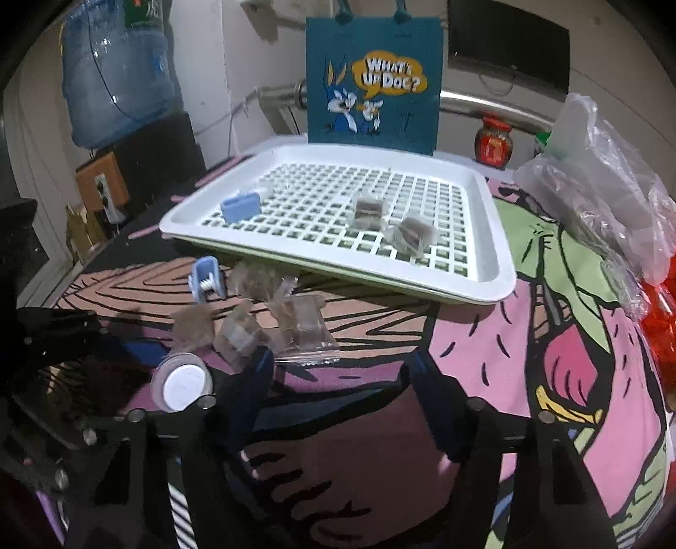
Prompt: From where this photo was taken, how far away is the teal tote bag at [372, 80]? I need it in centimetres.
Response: 37.6 centimetres or so.

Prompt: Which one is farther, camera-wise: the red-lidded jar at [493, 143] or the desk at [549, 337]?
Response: The red-lidded jar sits farther back.

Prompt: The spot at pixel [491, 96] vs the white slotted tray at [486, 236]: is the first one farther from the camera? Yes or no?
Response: Yes.

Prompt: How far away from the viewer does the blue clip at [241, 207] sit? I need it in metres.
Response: Approximately 0.238 metres.

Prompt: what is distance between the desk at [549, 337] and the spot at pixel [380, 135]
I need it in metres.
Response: roughly 0.448 metres

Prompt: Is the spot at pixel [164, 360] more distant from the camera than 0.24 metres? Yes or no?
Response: No.

